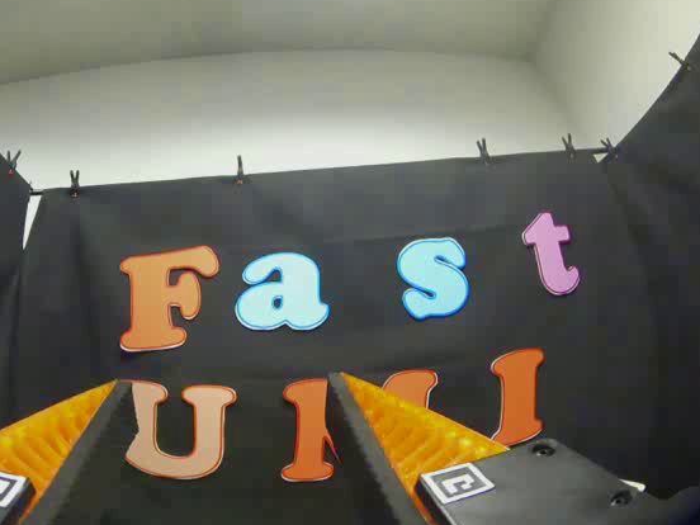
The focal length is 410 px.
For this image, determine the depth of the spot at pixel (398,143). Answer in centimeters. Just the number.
171.3
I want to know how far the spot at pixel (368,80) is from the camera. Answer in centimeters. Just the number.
185.1
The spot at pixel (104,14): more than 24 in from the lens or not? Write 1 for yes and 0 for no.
1
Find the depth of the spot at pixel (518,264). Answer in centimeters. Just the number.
95.7
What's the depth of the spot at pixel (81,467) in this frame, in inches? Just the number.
3.1
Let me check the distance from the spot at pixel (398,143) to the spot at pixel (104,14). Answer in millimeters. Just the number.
1642
